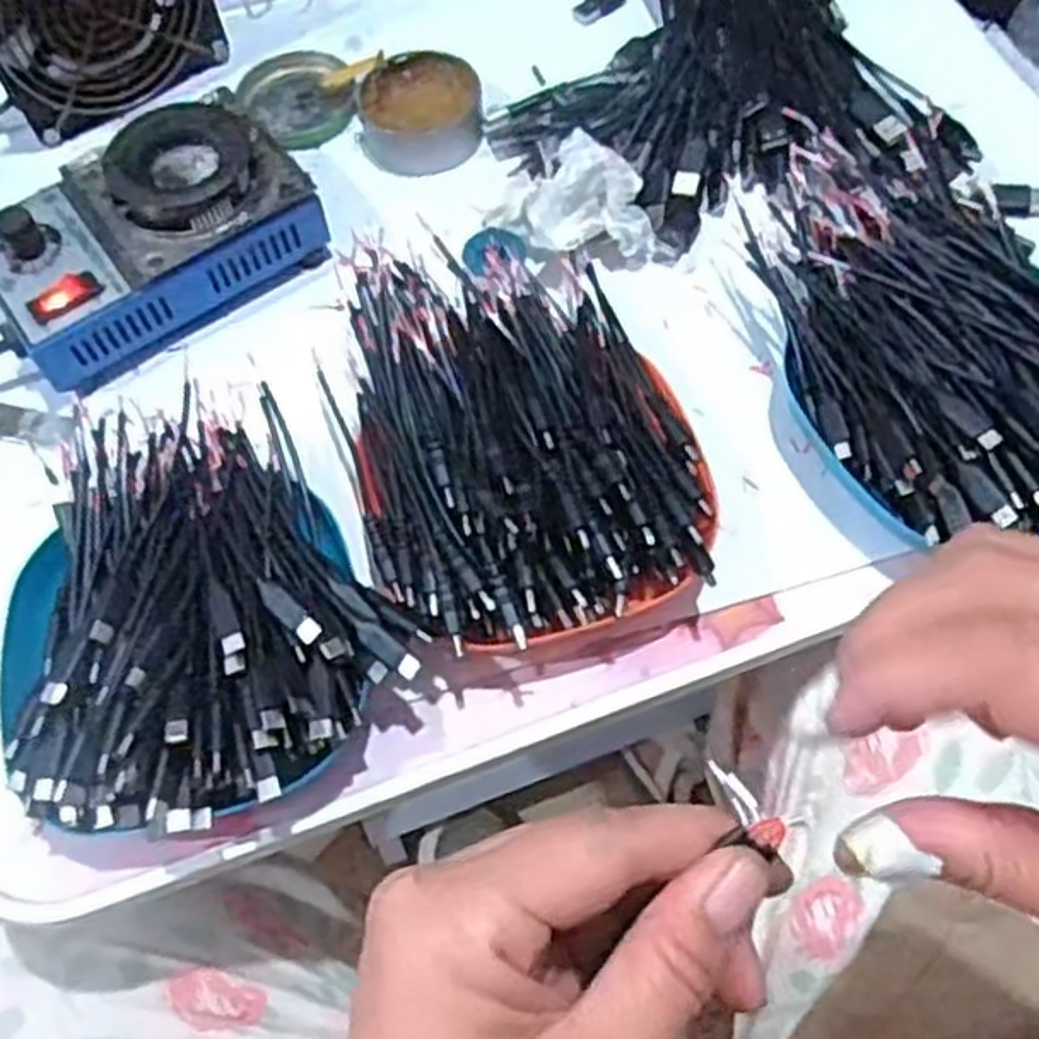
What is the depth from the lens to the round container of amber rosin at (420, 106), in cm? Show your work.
Edge pixels: (421, 50), (421, 177)
Real size across the view ≈ 6.7 cm
Size in pixels = 177 − 50 = 127 px
Focal length ≈ 1060 px
Distance from the camera = focal length × real size ÷ size in pixels = 1060 × 6.7 ÷ 127 = 55.9 cm
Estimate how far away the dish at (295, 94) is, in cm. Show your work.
Edge pixels: (234, 101), (355, 101)
Real size across the view ≈ 6.7 cm
Size in pixels = 355 − 234 = 121 px
Distance from the camera = focal length × real size ÷ size in pixels = 1060 × 6.7 ÷ 121 = 58.7 cm
